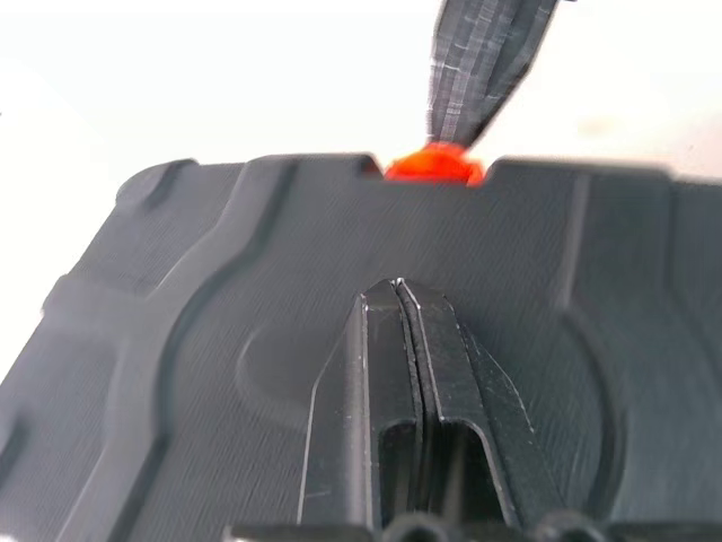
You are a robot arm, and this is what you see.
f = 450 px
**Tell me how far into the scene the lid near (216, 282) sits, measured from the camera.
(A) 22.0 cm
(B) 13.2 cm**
(B) 13.2 cm

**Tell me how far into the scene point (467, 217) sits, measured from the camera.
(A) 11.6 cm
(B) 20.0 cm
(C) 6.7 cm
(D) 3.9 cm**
(A) 11.6 cm

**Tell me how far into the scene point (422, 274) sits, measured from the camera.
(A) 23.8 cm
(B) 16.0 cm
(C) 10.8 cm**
(C) 10.8 cm

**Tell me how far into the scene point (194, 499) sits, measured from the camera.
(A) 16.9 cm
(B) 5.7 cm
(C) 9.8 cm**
(C) 9.8 cm

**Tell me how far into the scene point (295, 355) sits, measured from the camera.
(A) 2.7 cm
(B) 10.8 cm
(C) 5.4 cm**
(B) 10.8 cm

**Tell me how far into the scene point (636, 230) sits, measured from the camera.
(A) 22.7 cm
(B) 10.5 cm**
(B) 10.5 cm

